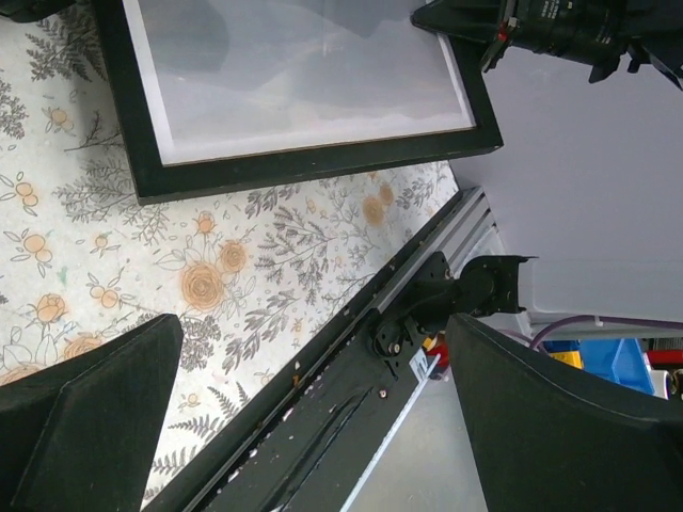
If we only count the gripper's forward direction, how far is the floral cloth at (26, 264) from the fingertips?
0.106 m.

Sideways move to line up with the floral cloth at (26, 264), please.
Left 0.190 m.

